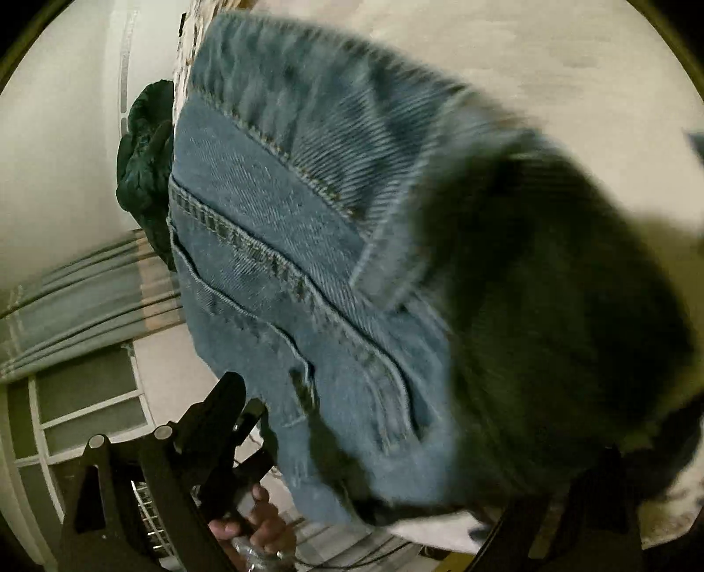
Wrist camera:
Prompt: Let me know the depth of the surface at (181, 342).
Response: Approximately 145.8 cm

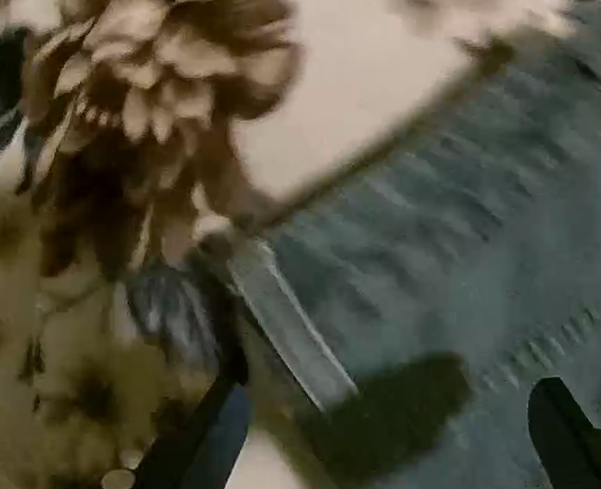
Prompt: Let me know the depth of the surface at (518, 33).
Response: Approximately 17.6 cm

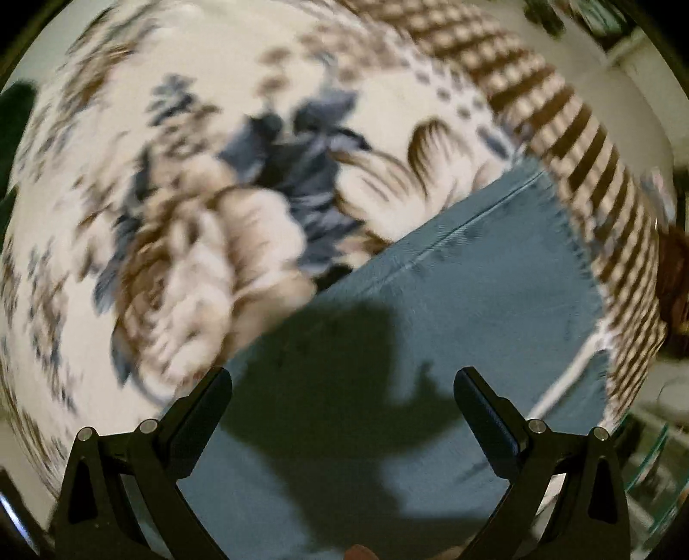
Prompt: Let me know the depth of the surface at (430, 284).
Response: Approximately 16.7 cm

